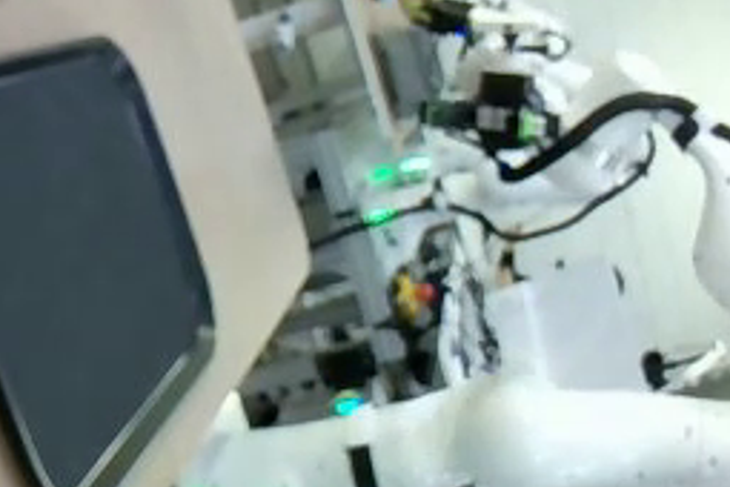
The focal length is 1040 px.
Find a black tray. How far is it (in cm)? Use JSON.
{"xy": [44, 187], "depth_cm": 64.2}
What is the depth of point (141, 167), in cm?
79.6
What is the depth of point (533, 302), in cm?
268.6
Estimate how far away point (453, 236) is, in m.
2.738
